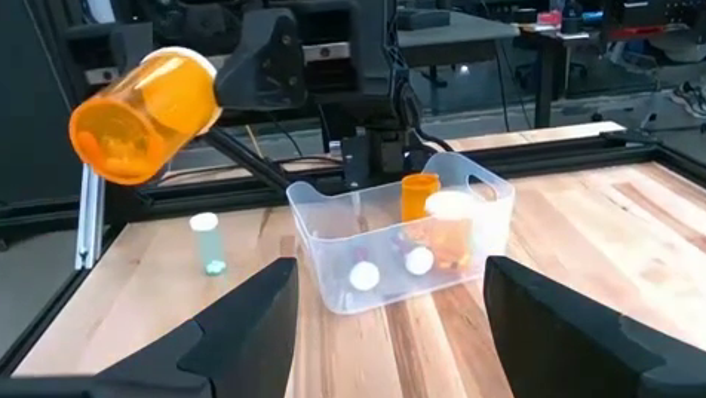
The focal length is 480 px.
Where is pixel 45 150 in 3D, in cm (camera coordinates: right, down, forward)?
(-153.1, -24.0, 236.4)

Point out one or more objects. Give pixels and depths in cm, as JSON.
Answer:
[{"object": "orange bottle", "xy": [420, 193], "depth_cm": 48.6}]

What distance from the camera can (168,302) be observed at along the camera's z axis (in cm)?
46.7

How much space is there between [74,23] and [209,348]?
0.594 m

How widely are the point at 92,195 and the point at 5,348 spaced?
193mm

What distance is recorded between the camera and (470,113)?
3587 millimetres

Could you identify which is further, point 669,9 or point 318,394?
point 669,9

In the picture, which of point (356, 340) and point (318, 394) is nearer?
point (318, 394)

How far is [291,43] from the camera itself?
0.867 ft

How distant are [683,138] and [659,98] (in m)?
0.369

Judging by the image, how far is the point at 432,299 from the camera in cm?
43.3

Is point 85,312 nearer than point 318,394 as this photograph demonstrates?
No

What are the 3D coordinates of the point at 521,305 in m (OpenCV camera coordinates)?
(0.030, 0.019, 0.086)

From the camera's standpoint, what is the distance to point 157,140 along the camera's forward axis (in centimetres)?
17.8

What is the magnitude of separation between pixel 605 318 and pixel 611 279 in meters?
0.412

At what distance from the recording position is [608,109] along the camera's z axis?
340.8cm

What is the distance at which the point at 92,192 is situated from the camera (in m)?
0.573

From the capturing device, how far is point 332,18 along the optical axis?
28.2 cm
